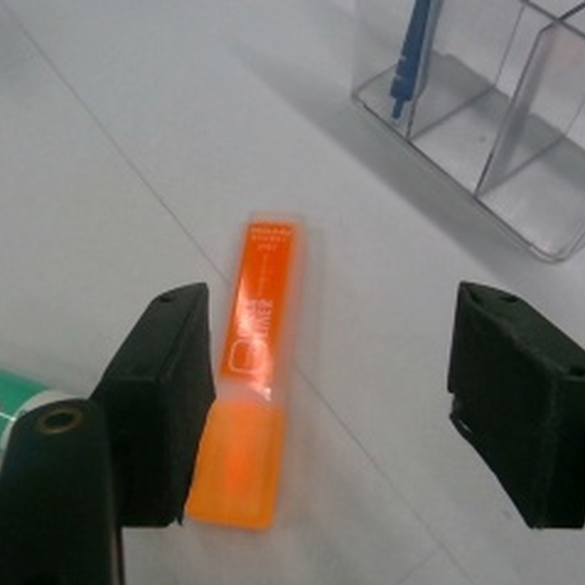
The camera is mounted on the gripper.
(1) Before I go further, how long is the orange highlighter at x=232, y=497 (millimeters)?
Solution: ~110 mm
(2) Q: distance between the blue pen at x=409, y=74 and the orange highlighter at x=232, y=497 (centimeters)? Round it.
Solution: ~17 cm
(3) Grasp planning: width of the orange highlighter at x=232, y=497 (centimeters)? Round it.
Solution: ~2 cm
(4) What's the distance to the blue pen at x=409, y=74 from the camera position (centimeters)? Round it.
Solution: ~21 cm
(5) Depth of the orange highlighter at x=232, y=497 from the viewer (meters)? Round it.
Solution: ~0.16 m
